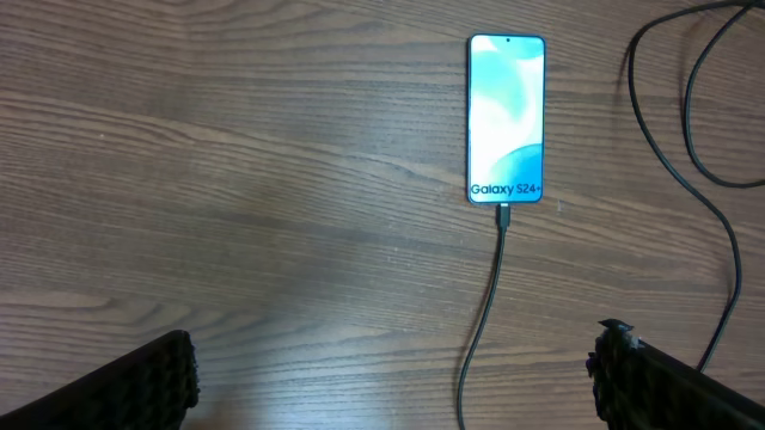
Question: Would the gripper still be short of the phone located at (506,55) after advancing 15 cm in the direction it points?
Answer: yep

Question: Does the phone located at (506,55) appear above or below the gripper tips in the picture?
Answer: above

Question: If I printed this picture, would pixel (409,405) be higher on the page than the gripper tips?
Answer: nope

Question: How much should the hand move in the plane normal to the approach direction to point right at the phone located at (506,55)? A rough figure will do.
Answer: 0.11 m to the right, 0.05 m up

